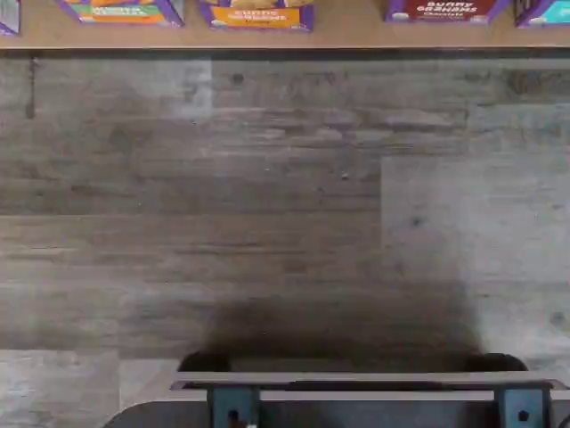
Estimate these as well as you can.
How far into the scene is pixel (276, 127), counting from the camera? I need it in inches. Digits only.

31.2

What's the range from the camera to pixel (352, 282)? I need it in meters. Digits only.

0.790

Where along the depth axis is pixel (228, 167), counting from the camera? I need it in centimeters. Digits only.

79.4

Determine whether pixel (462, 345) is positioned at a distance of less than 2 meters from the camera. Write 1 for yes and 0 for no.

1

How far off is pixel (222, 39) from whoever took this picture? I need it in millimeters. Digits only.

723

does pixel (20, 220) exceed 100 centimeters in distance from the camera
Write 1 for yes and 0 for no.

0

